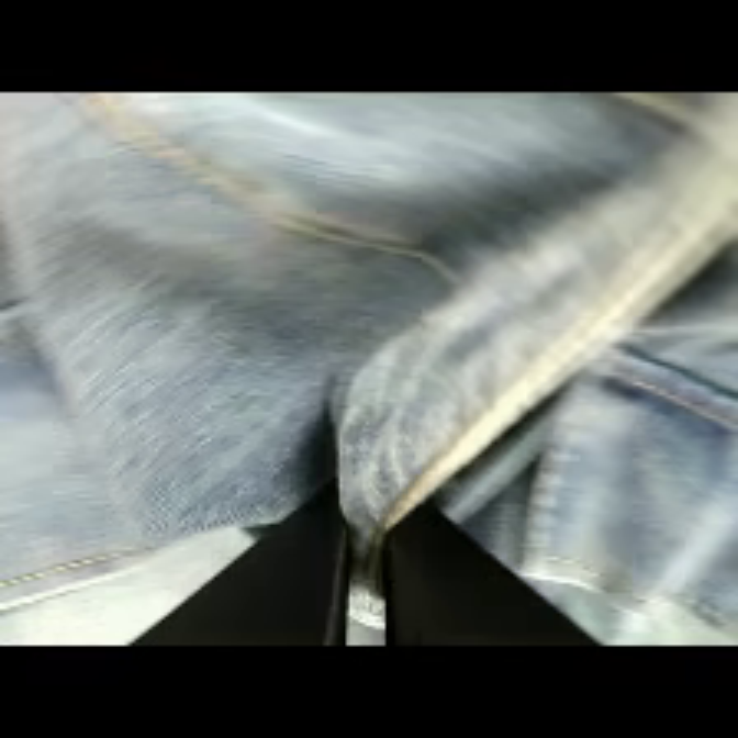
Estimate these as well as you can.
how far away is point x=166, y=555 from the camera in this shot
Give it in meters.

Roughly 0.224 m.

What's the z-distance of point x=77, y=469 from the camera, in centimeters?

Roughly 21.7 cm.

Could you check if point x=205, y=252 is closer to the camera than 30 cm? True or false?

True.

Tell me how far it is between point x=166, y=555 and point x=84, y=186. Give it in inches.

Roughly 4.1 in.

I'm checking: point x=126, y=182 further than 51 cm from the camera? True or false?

False.

